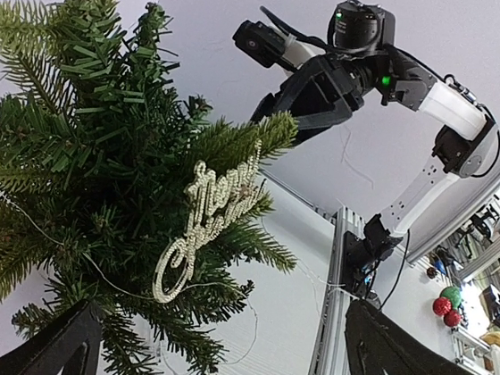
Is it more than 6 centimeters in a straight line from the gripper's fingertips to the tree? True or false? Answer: True
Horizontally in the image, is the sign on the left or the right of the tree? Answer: Right
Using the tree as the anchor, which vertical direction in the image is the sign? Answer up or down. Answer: Down
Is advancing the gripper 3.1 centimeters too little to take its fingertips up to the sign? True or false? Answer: True
